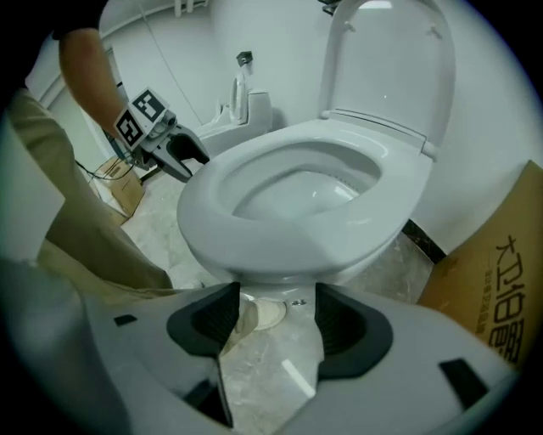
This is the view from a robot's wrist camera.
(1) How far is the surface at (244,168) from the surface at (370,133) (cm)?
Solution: Around 34.9 cm
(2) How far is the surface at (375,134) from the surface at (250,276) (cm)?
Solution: Around 43.3 cm
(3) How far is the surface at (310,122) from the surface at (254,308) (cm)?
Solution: Around 64.8 cm
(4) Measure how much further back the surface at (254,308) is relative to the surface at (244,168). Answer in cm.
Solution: Around 10.9 cm
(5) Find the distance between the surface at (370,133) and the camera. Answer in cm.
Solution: Around 25.8 cm
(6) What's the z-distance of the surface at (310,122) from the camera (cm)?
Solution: Around 35.3 cm
